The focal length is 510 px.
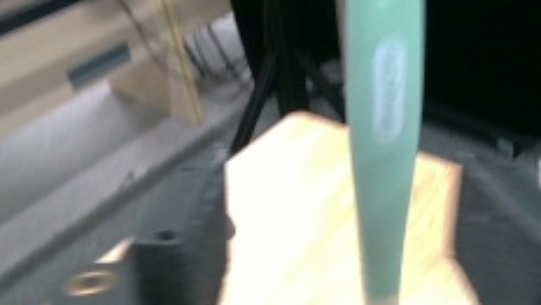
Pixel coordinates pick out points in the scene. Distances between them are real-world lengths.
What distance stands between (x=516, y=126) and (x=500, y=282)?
61.69 inches

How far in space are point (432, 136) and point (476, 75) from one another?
11.72 inches

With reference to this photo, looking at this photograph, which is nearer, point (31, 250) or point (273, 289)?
point (273, 289)

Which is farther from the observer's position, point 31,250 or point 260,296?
point 31,250

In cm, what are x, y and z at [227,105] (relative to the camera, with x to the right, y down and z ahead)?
(-16.7, -18.3, 201.4)

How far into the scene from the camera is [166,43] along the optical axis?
175.7 cm

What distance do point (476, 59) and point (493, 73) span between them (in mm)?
61

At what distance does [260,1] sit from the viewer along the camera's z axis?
68.08 inches

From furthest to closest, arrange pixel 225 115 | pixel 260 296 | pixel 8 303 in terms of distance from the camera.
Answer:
pixel 225 115 > pixel 8 303 > pixel 260 296

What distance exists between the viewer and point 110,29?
5.186ft

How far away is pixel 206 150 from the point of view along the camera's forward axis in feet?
5.93

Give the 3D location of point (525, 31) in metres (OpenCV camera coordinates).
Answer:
(0.667, -0.316, 1.297)

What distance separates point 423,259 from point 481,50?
42.12 inches

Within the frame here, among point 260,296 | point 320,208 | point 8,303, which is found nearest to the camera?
point 260,296

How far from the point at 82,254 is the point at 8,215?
376mm

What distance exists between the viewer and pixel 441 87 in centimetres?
157.5

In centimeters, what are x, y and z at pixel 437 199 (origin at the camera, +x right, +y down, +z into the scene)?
(19.5, 5.4, 58.1)

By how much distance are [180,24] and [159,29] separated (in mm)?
86

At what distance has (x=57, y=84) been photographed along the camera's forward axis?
1515 millimetres

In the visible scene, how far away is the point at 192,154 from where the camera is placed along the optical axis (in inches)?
70.71

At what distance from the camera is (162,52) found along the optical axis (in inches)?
69.70

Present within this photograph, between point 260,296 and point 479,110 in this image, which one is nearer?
point 260,296

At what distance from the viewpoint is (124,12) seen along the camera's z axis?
1.60 m
